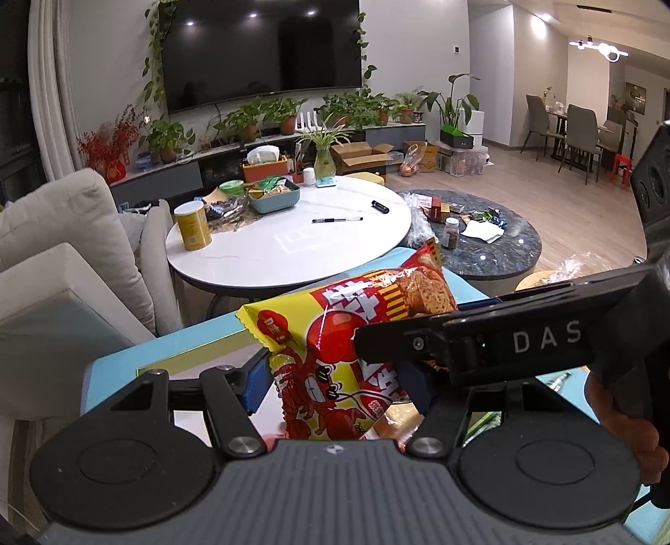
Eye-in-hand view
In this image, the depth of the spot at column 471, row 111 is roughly 2.42 meters.
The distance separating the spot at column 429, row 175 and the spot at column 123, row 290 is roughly 2.52 meters.
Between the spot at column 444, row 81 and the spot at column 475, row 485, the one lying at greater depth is the spot at column 444, row 81.
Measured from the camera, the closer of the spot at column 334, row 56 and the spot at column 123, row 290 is the spot at column 123, row 290.
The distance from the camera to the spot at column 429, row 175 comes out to 2.49 meters.
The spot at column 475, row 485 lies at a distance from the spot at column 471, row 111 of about 3.13 meters.
